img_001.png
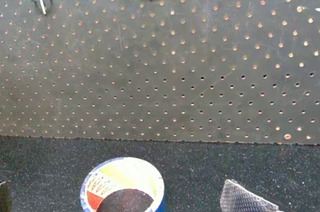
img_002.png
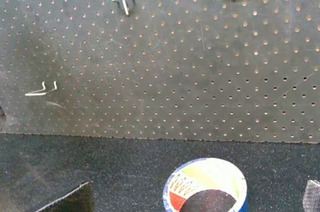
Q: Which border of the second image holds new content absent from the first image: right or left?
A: left
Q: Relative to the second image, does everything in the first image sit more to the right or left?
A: left
